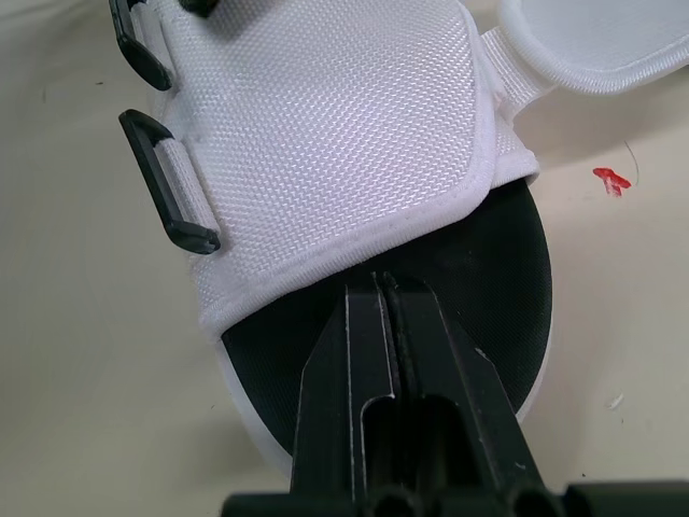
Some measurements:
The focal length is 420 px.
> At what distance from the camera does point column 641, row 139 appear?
139 mm.
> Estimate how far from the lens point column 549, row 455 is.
90 mm.
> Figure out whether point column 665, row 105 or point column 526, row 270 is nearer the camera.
Point column 526, row 270.
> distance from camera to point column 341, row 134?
93 mm.
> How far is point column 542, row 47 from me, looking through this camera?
107 mm.
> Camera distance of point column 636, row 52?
101 mm.
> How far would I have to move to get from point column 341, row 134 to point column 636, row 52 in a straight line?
76 mm.
